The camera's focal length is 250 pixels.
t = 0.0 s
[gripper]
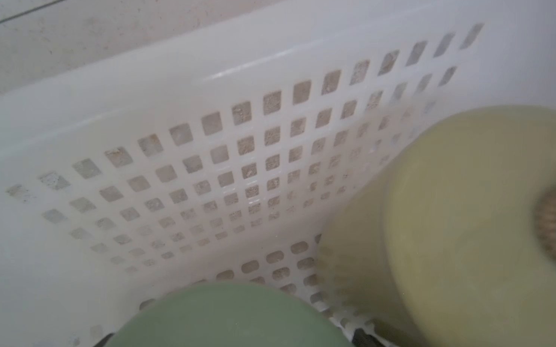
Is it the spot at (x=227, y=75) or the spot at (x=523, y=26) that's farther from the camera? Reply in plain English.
The spot at (x=523, y=26) is further away.

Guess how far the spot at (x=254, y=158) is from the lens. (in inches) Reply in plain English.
About 3.8 inches.

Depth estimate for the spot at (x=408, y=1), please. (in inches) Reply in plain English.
About 3.2 inches.

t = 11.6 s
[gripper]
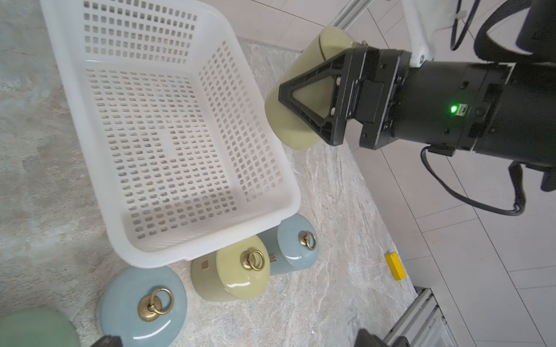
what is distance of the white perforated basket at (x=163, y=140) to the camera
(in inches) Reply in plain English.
Roughly 14.9 inches.

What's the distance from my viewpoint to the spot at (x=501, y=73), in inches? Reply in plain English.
Approximately 8.0 inches.

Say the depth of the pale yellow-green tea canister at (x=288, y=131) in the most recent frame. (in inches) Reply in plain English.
Maybe 11.7 inches.

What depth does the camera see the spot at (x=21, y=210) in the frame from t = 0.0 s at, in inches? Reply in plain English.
It's about 2.6 inches away.

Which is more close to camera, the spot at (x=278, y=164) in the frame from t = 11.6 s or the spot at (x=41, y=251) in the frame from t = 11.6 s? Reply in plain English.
The spot at (x=41, y=251) in the frame from t = 11.6 s, by the look of it.

